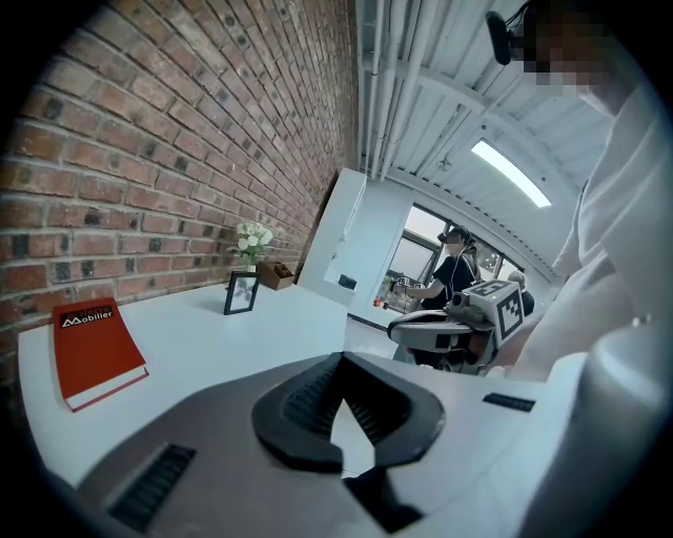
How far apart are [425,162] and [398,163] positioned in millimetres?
534

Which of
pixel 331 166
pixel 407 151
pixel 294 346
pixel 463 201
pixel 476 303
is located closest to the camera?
pixel 476 303

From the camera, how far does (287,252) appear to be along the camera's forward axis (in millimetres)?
1252

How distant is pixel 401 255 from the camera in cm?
299.8

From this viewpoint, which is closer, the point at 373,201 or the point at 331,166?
the point at 331,166

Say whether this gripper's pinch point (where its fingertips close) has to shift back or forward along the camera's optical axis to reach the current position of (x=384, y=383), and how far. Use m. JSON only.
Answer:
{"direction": "back", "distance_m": 0.043}

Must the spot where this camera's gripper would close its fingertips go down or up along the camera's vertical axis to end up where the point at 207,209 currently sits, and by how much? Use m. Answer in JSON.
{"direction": "up", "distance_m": 0.266}

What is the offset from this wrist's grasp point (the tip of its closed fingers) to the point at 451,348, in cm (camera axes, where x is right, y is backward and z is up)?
(12.8, -4.8, -4.0)

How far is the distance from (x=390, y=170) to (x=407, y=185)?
1.356 ft

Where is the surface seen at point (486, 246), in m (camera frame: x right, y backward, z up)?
(3.282, -2.774, 0.557)

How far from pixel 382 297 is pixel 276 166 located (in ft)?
9.33

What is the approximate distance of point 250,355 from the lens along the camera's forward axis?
13.69 inches

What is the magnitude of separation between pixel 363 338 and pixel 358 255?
1.40 m

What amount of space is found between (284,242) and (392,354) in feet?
7.01

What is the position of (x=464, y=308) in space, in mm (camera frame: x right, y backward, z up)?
(177, -188, -53)

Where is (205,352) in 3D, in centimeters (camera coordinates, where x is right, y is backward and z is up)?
(-31.4, -28.4, -19.2)

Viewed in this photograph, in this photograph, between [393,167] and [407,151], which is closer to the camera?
[407,151]

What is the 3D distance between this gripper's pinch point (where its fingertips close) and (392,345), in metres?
2.76

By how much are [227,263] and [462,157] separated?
273.0 centimetres

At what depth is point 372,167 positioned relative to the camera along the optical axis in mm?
2207

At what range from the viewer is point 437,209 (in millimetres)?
2723

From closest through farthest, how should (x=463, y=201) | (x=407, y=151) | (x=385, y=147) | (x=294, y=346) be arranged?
1. (x=294, y=346)
2. (x=385, y=147)
3. (x=407, y=151)
4. (x=463, y=201)

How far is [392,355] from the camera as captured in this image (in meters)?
2.10

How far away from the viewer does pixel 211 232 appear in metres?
0.49

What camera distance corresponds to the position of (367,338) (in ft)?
7.79

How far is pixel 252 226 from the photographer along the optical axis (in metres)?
0.56

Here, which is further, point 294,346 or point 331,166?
point 331,166
